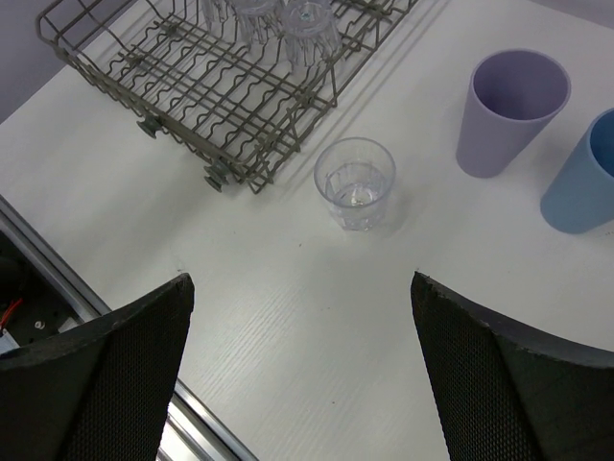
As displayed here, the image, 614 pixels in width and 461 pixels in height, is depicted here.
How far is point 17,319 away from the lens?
0.46m

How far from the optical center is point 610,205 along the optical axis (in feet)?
1.07

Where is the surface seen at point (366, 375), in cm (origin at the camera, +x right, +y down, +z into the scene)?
(6.4, 15.1, 39.3)

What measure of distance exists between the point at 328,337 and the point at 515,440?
13.56 inches

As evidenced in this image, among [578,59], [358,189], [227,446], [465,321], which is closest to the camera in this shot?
[465,321]

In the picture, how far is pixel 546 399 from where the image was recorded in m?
0.07

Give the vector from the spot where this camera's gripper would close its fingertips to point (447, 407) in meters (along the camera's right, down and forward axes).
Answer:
(0.045, 0.033, -0.036)

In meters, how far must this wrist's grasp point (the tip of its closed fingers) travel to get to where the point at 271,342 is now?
0.29

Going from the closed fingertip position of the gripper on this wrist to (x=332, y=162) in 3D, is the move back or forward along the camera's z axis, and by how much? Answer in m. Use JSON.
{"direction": "forward", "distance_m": 0.268}

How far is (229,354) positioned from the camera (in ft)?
1.38

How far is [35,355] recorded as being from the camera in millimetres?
75

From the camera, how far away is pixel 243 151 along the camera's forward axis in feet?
1.69

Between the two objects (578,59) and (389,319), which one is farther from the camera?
(578,59)

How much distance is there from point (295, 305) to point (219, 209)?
0.16m

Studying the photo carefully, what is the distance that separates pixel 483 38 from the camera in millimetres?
526

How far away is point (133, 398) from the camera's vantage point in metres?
0.10

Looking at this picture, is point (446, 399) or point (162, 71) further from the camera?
point (162, 71)

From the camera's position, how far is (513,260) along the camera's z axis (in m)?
0.41

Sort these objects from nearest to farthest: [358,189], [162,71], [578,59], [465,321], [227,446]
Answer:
[465,321] → [227,446] → [358,189] → [578,59] → [162,71]

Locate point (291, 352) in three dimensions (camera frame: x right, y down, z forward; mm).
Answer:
(-16, 133, 412)

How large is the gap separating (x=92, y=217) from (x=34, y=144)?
0.613 feet

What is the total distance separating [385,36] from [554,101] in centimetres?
26.6

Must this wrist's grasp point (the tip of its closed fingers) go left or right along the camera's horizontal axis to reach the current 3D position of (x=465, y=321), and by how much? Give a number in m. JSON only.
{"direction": "right", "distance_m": 0.045}

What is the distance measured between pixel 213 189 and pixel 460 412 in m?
0.45

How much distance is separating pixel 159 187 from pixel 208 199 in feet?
0.25

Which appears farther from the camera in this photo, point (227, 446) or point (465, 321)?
point (227, 446)

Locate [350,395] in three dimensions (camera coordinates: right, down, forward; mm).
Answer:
(47, 170, 388)
